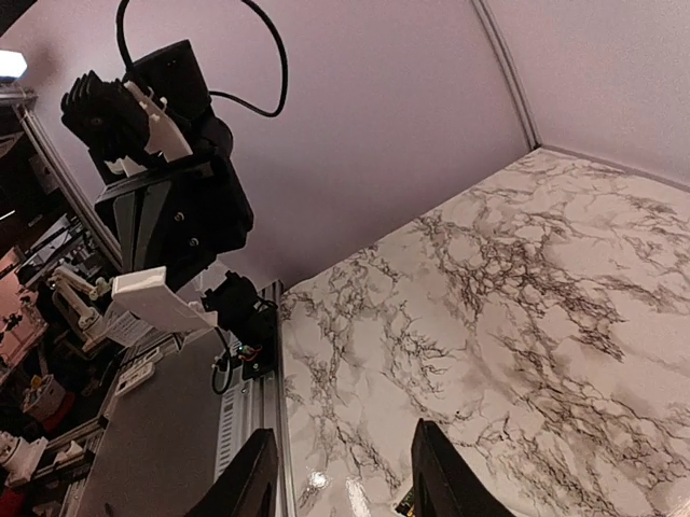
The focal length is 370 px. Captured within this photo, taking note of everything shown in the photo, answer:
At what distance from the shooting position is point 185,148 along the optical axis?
0.224 meters

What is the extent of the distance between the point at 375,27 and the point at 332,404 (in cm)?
72.7

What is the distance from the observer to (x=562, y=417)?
0.288 metres

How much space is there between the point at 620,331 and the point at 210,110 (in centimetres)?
47.4

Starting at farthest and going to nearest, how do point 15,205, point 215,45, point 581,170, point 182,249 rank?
point 15,205, point 215,45, point 581,170, point 182,249

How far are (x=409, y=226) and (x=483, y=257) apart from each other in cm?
24.0

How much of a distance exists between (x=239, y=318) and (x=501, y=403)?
0.442m

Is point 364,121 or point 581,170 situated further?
point 364,121

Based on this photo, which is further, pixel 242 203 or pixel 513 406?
pixel 513 406

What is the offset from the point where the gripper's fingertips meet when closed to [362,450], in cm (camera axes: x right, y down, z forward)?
(2.7, 16.9, 28.7)

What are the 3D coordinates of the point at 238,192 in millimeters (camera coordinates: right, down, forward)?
(-65, -42, 238)

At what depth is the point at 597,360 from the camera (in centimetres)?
31.2

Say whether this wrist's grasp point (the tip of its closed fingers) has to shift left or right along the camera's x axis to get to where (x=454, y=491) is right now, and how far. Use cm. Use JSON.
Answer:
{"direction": "right", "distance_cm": 2.1}

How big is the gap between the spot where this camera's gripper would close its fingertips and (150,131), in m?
0.190

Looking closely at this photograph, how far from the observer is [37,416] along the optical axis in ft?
5.394

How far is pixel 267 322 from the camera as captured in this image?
0.694 meters

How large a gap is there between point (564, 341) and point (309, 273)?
1.987ft

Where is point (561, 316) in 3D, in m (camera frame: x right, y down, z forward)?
(0.270, 0.072, 0.387)

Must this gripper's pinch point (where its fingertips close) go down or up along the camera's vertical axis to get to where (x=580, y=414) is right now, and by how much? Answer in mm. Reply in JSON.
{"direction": "down", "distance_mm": 100}

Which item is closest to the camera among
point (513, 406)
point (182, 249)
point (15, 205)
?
point (182, 249)

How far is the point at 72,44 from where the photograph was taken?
0.585 m

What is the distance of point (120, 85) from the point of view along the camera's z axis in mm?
163

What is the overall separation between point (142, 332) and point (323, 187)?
0.744 m

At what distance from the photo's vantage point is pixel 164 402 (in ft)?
2.188

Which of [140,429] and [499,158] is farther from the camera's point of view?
[499,158]

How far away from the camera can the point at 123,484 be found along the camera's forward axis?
49.6cm

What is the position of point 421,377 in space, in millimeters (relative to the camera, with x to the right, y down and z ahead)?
(103, 148, 430)
